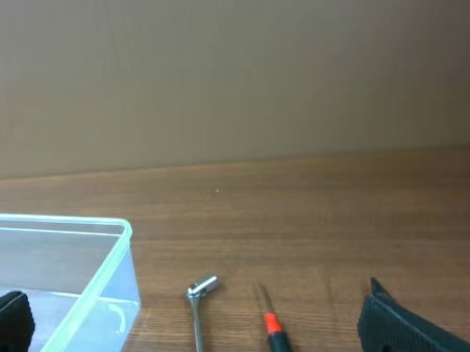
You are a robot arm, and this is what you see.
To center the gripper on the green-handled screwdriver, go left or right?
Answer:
right
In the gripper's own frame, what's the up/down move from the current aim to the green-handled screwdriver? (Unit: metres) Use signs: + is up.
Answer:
-0.160
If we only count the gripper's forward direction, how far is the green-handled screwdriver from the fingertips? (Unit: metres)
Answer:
0.130
